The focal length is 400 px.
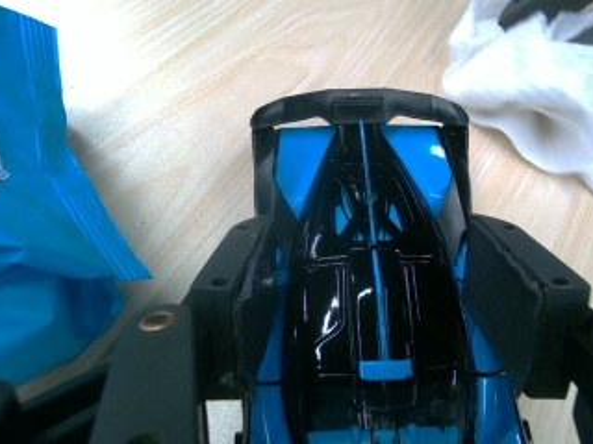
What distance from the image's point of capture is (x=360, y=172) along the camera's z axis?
0.101 m

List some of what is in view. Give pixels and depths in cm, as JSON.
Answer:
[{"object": "blue wipes pack", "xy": [6, 211], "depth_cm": 9.3}, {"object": "shiny blue-and-black plastic toy car", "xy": [371, 278], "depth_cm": 8.3}]

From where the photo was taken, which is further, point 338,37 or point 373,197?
point 338,37

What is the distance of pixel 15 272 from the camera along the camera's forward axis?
0.337ft

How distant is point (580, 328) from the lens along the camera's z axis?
0.203ft

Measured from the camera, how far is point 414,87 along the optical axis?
17.8 centimetres

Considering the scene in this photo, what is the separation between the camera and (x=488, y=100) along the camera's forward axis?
155mm

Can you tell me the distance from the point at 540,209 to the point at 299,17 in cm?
15.0

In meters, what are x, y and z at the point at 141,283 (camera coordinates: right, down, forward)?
(-0.050, 0.020, 0.136)

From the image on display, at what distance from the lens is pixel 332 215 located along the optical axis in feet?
0.315

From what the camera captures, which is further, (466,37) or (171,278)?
(466,37)

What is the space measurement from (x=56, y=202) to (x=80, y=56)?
117 millimetres

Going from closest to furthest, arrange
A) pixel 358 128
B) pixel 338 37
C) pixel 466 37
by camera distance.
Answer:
pixel 358 128
pixel 466 37
pixel 338 37

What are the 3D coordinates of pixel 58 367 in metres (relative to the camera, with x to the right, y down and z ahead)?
(-0.066, 0.041, 0.119)

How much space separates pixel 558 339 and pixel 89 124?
179 mm

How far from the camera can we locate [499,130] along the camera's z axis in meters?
0.162

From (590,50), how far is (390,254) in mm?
120

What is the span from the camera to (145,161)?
0.162 meters
